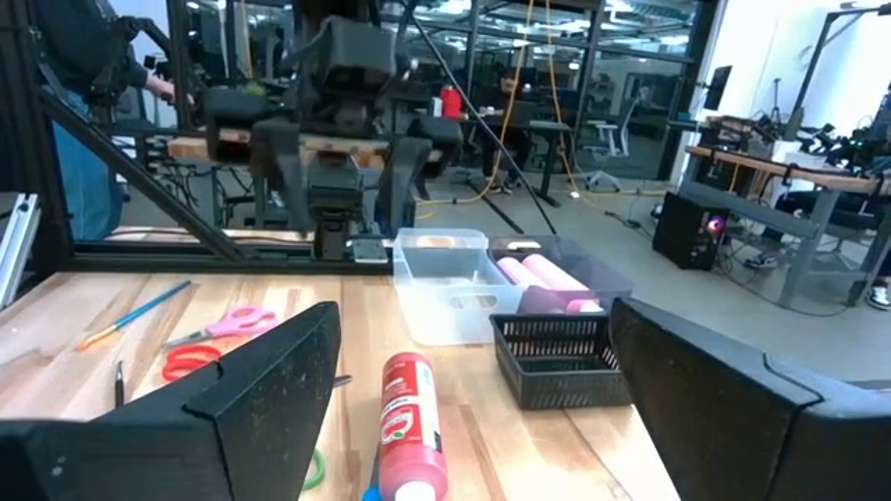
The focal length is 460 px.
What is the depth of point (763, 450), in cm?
6.7
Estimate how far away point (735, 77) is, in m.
4.379
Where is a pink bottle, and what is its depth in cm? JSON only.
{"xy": [412, 459], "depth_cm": 31.6}
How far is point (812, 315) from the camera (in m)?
2.880
